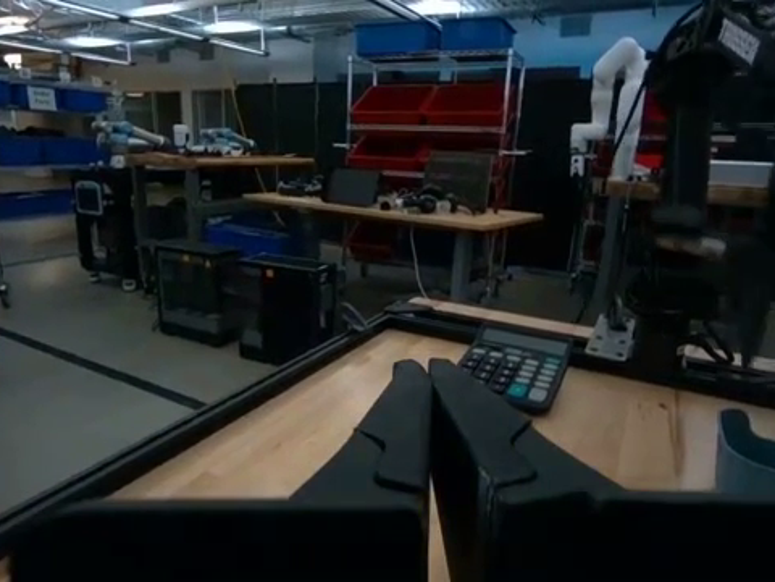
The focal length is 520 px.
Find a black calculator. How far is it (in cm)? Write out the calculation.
Pixel: (515, 358)
Opposite edges: (473, 343), (561, 381)
Apparent size = sqrt((561 - 473)^2 + (381 - 343)^2) = 96 px
Physical size: about 11.7 cm
Distance = focal length * physical size / apparent size = 520 * 11.7 / 96 = 63.4 cm
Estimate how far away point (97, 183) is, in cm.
393.0
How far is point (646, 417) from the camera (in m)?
0.551
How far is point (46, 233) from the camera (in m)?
5.231
